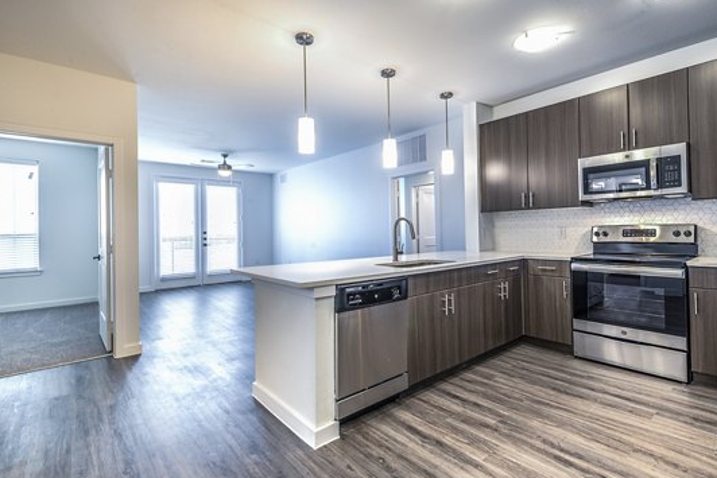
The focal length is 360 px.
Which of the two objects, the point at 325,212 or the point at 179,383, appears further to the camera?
the point at 325,212

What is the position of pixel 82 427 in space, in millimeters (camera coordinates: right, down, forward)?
(-1657, 1135, 2113)

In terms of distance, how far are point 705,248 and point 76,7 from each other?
490 cm

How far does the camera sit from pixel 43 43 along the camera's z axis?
2.66 metres

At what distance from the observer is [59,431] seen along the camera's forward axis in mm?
2072

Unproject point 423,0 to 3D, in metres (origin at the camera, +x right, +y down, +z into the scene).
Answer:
(0.40, -1.47, 2.24)

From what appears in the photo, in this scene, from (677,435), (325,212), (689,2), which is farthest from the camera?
(325,212)

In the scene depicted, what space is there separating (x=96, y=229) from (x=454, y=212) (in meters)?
5.82

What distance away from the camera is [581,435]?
2.01 metres

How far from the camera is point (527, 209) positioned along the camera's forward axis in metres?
3.86

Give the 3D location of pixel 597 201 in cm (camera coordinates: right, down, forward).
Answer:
(221, -35, 337)

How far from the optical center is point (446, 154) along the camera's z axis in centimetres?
327

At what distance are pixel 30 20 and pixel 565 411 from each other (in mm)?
4326

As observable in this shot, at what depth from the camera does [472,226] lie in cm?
424

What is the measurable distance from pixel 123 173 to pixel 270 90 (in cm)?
161

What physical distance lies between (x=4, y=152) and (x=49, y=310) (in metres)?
2.40

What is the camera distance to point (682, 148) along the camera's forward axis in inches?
111

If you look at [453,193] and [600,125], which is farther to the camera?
[453,193]

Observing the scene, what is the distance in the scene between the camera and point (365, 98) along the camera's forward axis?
12.9 feet

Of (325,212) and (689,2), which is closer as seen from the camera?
(689,2)

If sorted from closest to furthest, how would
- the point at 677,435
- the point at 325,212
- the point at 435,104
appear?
the point at 677,435, the point at 435,104, the point at 325,212

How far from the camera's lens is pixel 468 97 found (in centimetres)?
402

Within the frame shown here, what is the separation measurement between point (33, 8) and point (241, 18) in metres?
1.29
